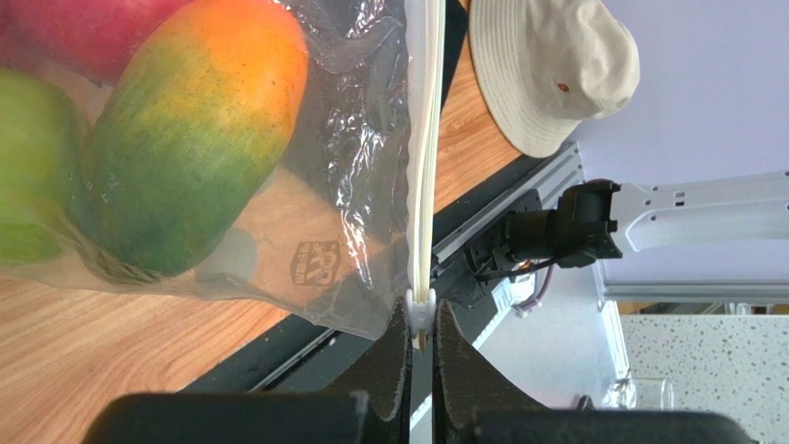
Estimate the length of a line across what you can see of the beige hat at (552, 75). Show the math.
Physical size ≈ 20.7 cm
Opposite edges: (475, 75), (639, 75)
Size in the image = 639 - 475 = 164 px
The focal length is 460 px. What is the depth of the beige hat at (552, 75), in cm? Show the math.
Depth = focal length * physical size / size in the image = 460 * 20.7 / 164 = 58.1 cm
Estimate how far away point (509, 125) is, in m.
0.606
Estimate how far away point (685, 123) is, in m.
0.696
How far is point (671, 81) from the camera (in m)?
0.676
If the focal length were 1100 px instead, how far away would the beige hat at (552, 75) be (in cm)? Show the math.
Depth = focal length * physical size / size in the image = 1100 * 20.7 / 164 = 138.8 cm
